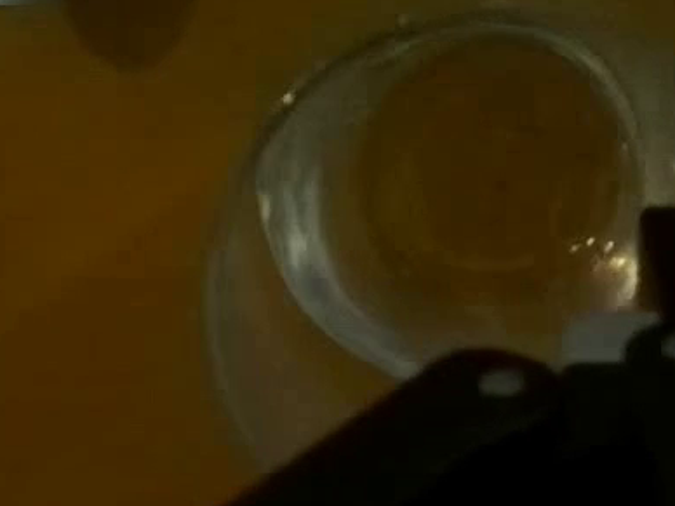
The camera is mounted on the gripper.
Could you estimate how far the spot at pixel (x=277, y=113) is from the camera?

255 millimetres.

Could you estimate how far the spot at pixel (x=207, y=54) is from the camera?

254 millimetres.

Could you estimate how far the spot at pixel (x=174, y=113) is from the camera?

257 millimetres.

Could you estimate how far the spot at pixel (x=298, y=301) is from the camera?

256 millimetres.

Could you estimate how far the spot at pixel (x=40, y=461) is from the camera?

276 millimetres.

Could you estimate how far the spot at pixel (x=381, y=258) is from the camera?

256 millimetres.

